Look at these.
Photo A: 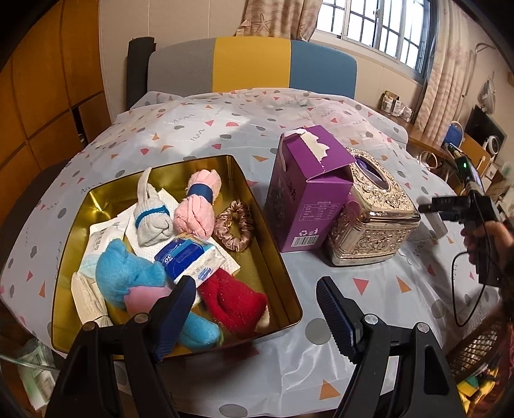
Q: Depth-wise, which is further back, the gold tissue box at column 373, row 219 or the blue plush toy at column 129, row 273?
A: The gold tissue box.
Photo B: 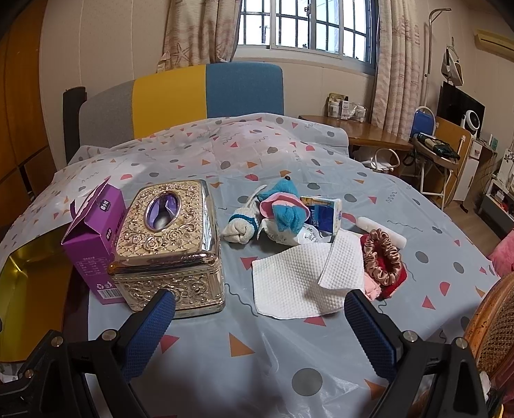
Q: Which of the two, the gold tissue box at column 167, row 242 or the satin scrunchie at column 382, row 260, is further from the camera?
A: Farther: the satin scrunchie
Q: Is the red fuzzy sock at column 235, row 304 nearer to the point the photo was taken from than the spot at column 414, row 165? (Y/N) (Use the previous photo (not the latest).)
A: Y.
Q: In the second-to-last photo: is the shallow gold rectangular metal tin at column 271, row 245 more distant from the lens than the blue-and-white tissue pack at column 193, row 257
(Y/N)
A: Y.
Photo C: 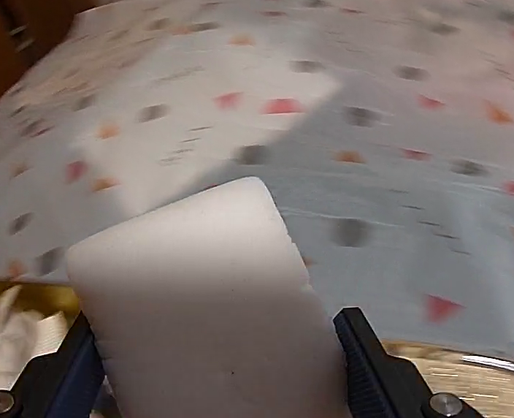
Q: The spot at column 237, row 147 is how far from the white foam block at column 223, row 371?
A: 0.385 metres or so.
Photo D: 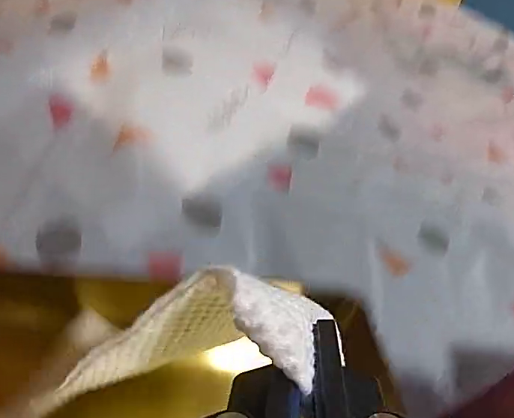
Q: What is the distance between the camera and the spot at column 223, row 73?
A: Maybe 0.420 metres.
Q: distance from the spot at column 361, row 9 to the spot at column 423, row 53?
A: About 0.138 metres apart.
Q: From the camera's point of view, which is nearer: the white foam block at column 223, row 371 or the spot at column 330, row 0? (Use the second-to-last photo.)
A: The white foam block at column 223, row 371 is nearer the lens.
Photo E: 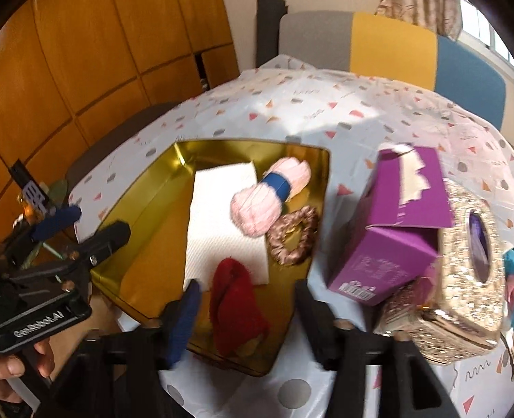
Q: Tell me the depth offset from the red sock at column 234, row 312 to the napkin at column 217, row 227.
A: Around 0.100 metres deeper.
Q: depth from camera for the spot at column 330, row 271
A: Around 0.212 metres.
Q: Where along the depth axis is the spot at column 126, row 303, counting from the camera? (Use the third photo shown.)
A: I'd say 0.104 metres.
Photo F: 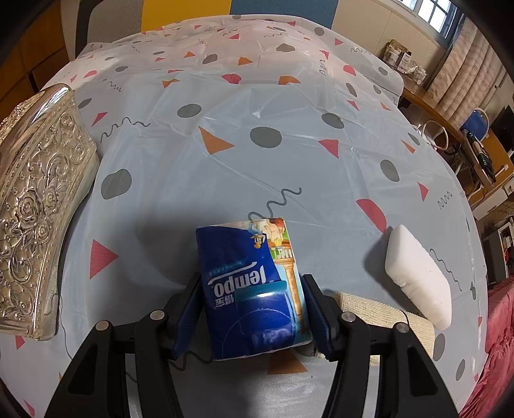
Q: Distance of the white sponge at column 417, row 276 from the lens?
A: Looks like 0.103 metres.
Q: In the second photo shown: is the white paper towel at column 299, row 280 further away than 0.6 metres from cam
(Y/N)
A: N.
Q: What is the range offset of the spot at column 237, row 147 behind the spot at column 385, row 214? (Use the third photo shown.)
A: Just about 0.089 metres.
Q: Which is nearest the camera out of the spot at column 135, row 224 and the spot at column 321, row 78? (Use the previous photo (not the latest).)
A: The spot at column 135, row 224 is closer to the camera.
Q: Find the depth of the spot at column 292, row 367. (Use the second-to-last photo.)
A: About 0.151 metres from the camera.
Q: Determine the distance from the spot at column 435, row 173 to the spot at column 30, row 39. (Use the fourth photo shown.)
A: I get 0.425 metres.
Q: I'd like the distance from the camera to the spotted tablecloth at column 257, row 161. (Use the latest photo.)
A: That's 0.163 metres.
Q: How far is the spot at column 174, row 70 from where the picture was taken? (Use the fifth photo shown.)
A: Its depth is about 0.924 metres.
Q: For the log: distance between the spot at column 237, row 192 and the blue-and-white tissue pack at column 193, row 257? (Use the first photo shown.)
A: Best guess: 0.169 metres.
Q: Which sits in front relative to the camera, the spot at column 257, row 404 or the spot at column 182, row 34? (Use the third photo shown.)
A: The spot at column 257, row 404, it seems.
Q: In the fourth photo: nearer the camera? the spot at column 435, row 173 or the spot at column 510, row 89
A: the spot at column 435, row 173
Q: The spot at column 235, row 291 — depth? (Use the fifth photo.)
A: 0.172 metres.
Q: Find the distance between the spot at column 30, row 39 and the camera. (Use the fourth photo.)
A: The depth is 0.379 metres.
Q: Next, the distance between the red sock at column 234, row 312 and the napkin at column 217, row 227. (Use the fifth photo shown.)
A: Straight line: 0.122 metres.
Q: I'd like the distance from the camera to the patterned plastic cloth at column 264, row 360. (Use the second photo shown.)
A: Roughly 0.180 metres from the viewpoint.
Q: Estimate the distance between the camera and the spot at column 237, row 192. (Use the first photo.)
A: That's 0.317 metres.
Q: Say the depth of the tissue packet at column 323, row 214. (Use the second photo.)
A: The camera is 0.328 metres from the tissue packet at column 323, row 214.
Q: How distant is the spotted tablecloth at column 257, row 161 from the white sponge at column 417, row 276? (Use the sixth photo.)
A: roughly 0.161 metres
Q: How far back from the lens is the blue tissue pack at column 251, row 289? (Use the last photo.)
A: Close to 0.088 metres.
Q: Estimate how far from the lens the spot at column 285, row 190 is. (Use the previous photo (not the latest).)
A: That's 0.254 metres.
